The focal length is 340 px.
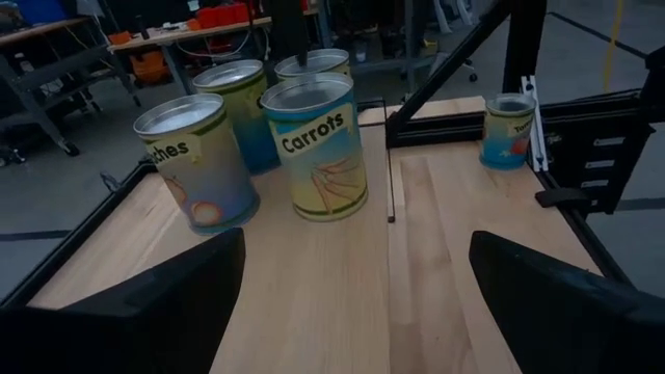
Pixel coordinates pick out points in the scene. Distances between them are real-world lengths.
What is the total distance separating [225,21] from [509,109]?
3.034 metres

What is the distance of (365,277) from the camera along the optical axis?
0.750 ft

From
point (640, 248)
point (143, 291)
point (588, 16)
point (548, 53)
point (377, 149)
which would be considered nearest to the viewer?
point (143, 291)

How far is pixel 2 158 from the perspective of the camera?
3351 mm

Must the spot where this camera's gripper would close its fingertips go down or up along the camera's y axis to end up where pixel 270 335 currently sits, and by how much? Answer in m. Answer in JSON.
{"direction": "down", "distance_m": 0.069}

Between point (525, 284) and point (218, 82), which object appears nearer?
point (525, 284)

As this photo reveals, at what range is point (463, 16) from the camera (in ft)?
10.492

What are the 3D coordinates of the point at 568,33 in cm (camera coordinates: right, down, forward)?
(248.3, -166.1, 352.8)

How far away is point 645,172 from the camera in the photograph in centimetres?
165.5

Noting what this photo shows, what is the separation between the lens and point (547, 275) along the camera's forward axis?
0.076m

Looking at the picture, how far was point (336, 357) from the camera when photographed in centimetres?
18.7

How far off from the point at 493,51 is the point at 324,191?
12.561 ft

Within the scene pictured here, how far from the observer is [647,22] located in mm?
3287

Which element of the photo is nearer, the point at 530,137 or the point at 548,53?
the point at 530,137

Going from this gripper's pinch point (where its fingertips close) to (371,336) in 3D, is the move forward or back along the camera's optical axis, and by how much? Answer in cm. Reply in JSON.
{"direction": "forward", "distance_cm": 8.5}

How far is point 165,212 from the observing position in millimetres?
592

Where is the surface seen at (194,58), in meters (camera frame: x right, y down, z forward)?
(-1.587, -1.492, 3.789)

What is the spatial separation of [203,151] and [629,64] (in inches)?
139.00

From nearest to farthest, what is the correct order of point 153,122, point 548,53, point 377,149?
point 153,122
point 377,149
point 548,53

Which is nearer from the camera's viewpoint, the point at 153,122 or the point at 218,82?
the point at 153,122

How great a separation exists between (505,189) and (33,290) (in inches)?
27.61

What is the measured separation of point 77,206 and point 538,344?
307.7 centimetres

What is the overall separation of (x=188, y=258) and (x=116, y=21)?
4.247m

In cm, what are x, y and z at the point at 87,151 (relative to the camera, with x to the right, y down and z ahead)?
(-242.0, -38.4, 326.1)

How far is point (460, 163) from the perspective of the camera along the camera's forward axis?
56.9cm

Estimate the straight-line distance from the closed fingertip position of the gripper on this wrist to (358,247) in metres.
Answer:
0.144

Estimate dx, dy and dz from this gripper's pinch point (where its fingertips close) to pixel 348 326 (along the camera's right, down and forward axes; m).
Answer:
(-0.002, 0.063, 0.092)
